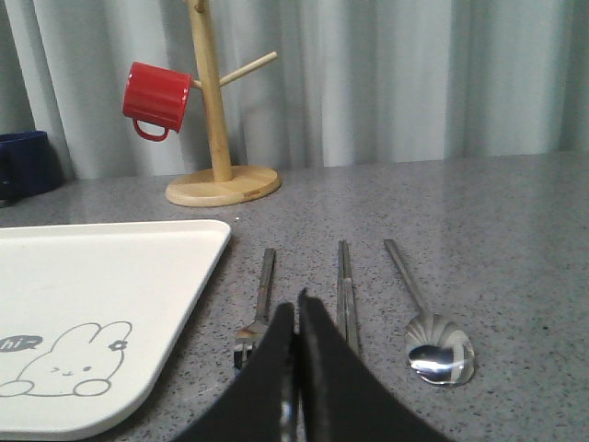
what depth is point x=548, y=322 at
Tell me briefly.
About 28.4 cm.

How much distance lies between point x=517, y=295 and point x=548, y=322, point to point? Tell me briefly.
Somewhere around 3.4 cm.

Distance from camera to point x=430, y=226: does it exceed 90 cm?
No

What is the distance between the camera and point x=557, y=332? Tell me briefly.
Close to 27.3 cm.

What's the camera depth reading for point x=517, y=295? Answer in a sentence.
It's about 31.5 cm away.

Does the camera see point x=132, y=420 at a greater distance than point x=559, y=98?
No

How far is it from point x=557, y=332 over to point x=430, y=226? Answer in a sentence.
The distance is about 17.4 cm.

